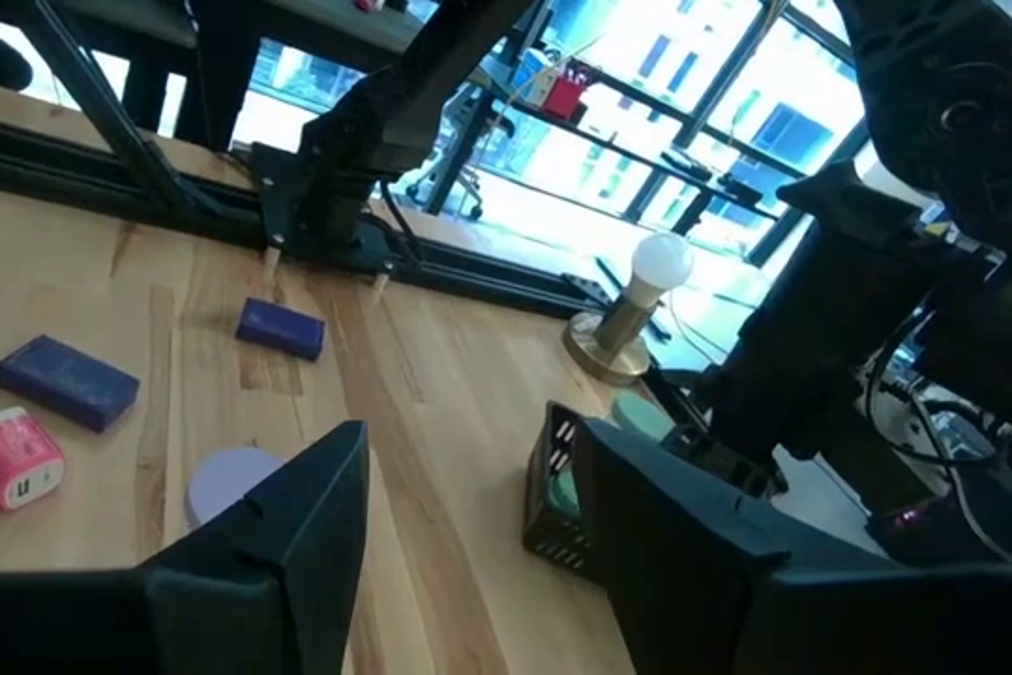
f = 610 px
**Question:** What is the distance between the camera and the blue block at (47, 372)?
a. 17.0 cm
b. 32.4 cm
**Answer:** b

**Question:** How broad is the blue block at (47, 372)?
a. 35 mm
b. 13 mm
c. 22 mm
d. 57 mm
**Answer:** a

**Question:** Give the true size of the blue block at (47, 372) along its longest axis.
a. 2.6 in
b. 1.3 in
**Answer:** a

